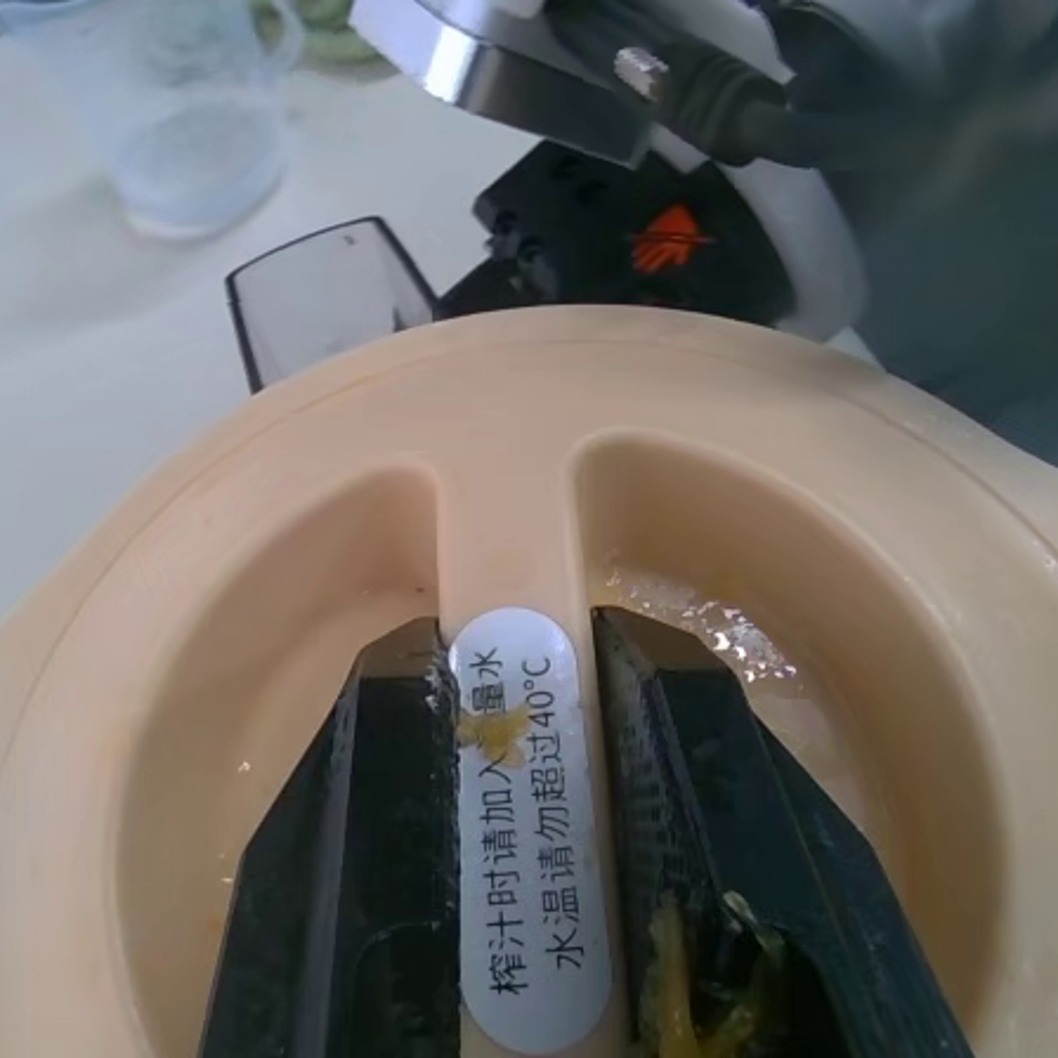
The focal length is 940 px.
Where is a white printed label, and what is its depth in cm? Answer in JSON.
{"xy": [525, 827], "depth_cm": 8.1}
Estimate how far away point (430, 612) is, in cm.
12.2
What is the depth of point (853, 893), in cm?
6.1
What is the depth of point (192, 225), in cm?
38.1
